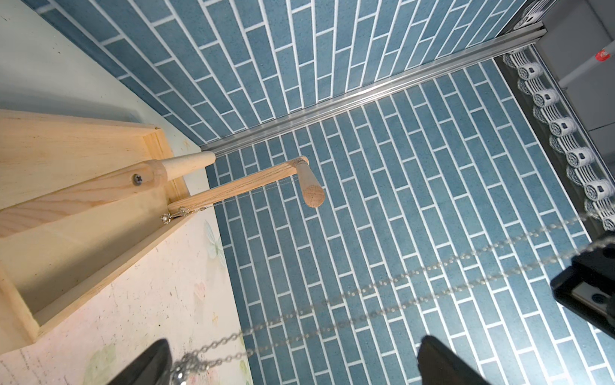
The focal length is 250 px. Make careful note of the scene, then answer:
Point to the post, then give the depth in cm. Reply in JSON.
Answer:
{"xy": [255, 182], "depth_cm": 39.7}

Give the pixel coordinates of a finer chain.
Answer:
[240,198]

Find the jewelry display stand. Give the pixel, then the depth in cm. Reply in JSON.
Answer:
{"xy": [60, 159], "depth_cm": 24.7}

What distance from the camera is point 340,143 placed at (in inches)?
27.20

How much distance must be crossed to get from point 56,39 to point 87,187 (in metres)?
0.28

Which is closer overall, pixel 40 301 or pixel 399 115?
pixel 40 301

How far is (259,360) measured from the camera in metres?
0.61

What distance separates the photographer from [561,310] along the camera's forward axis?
1.915ft

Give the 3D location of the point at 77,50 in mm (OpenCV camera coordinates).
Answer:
(-305, -176, 322)

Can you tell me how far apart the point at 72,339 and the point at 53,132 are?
183 millimetres

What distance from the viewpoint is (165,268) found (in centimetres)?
36.7

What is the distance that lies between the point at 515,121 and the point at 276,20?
24.85 inches

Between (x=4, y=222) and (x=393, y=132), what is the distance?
70.0 centimetres

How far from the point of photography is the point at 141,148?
15.15 inches

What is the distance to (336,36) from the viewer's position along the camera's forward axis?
0.50m

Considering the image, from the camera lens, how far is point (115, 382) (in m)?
0.07

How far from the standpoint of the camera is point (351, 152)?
2.246 feet

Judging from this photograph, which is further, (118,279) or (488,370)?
(488,370)

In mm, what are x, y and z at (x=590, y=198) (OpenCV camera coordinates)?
(648, 12, 613)

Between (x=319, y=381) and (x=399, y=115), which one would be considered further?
(x=399, y=115)

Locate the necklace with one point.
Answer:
(189, 363)
